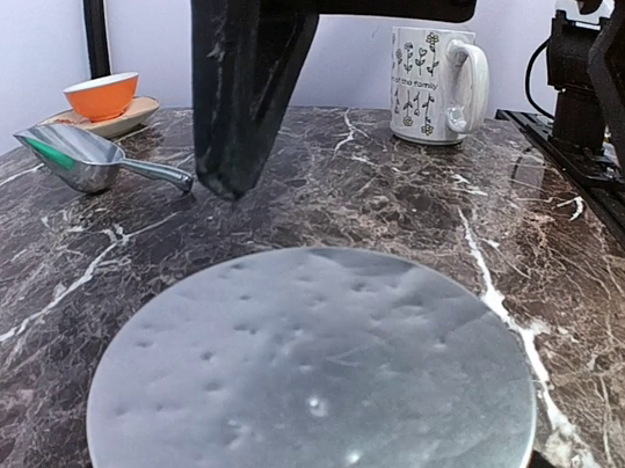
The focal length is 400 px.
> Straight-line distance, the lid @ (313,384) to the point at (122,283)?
about 0.16 m
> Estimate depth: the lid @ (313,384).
about 0.06 m
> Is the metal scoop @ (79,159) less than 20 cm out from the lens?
no
